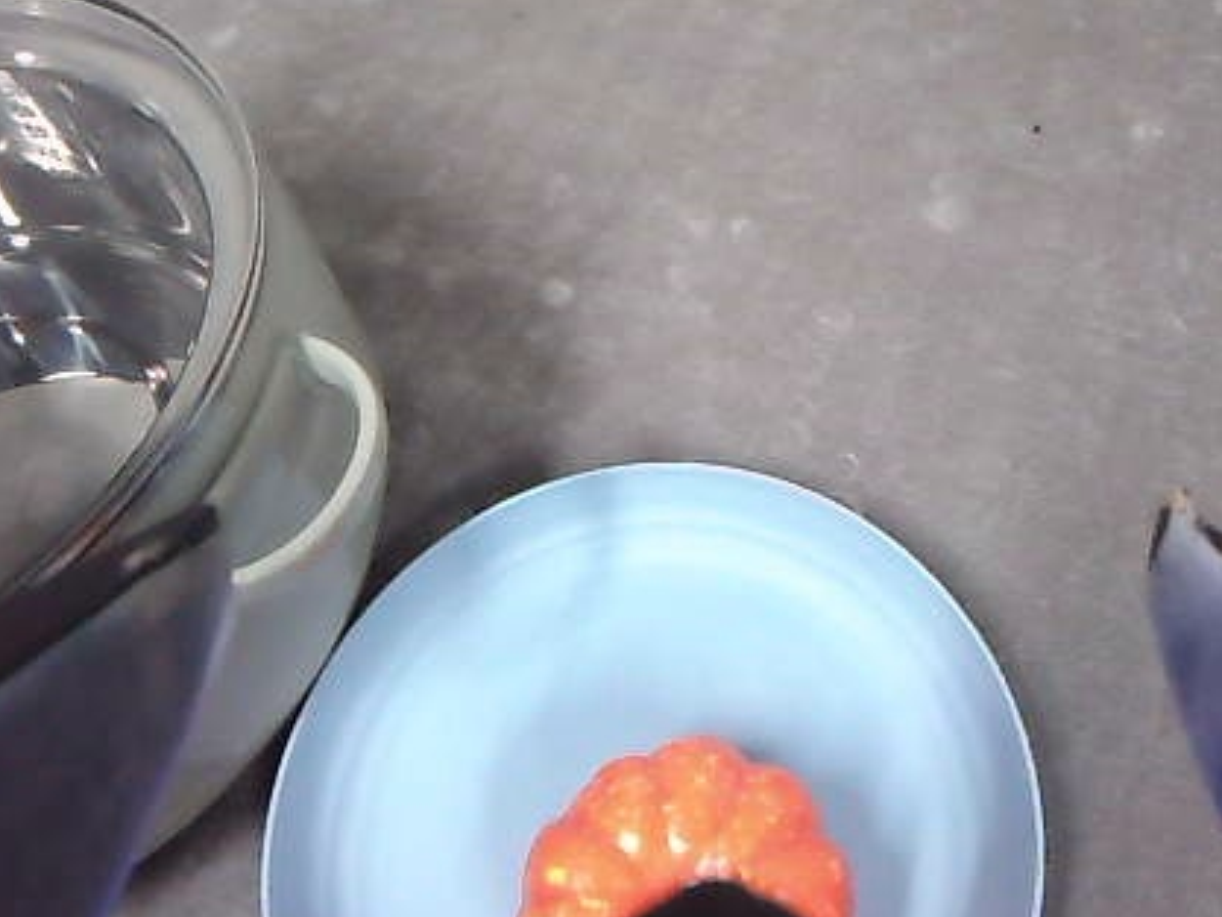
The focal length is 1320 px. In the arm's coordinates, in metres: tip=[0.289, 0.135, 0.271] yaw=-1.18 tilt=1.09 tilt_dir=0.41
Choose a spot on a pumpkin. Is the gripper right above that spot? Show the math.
Pumpkin: at (687, 862)
Where the gripper would land: below the image
Gap right in the image ≈ -0.006 m
Gap up in the image ≈ 0.032 m
Image right, in the arm's axes = (cos(yaw), sin(yaw)) = (cos(-1.18), sin(-1.18)) = (0.381, -0.925)
Image up, in the arm's axes = (-sin(yaw), cos(yaw)) = (0.925, 0.381)
Move = gap right × image right + gap up × image up = -0.006 × (0.381, -0.925) + 0.032 × (0.925, 0.381) = (0.027, 0.018) m
Target = tip + move = (0.289, 0.135) + (0.027, 0.018) = (0.316, 0.153) m
Distance to move = √(0.027² + 0.018²) = 0.032 m
Lined up (within 0.02 m)? 0.032 ≥ 0.02, so no
